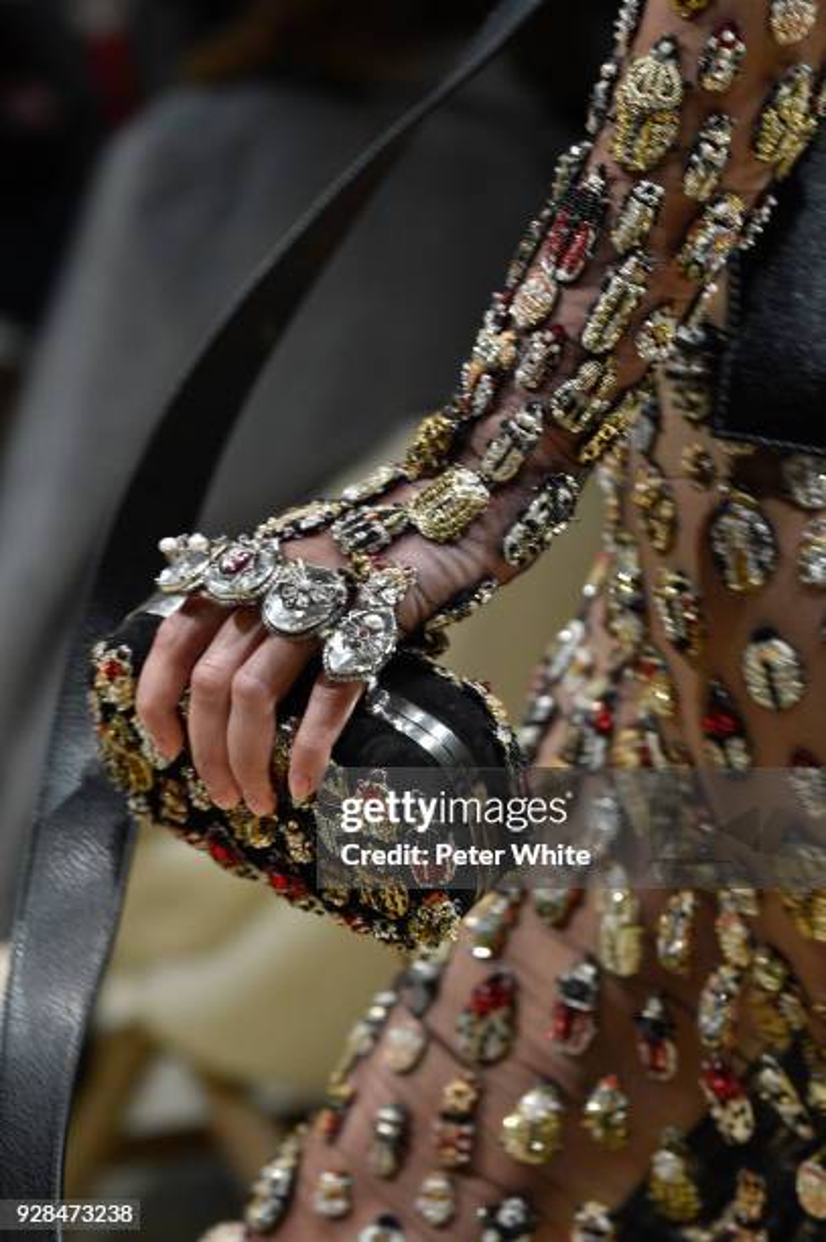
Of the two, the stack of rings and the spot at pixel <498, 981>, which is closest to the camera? the stack of rings
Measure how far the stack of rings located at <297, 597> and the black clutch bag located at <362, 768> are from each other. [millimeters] about 65 millimetres
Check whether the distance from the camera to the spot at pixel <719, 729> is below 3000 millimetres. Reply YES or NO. YES
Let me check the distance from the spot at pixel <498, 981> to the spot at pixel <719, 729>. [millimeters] about 201 millimetres
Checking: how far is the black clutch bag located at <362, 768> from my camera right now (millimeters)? about 1119 millimetres
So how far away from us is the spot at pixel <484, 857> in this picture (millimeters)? about 1139 millimetres
